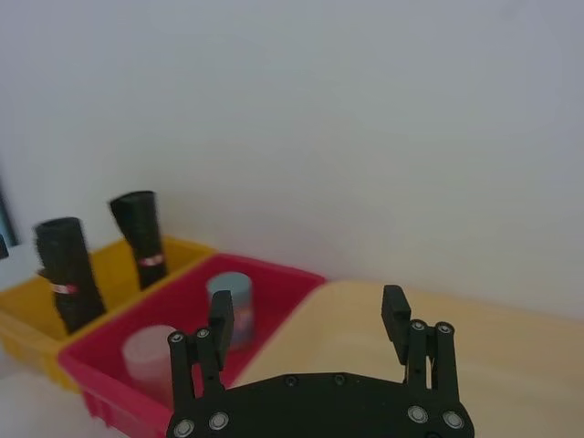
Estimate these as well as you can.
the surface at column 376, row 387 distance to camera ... 11 centimeters
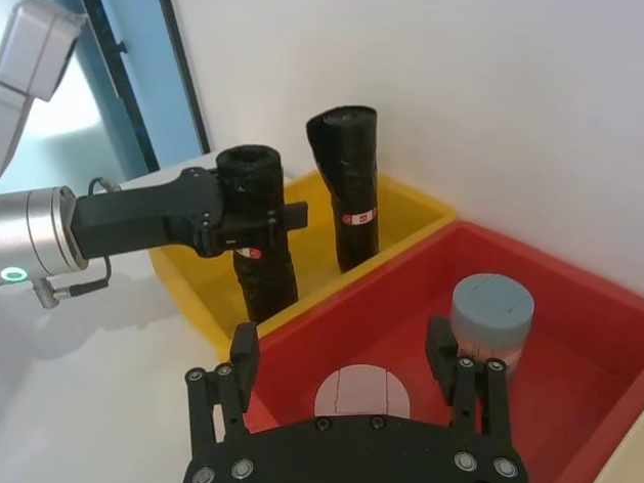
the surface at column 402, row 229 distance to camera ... 42 centimeters
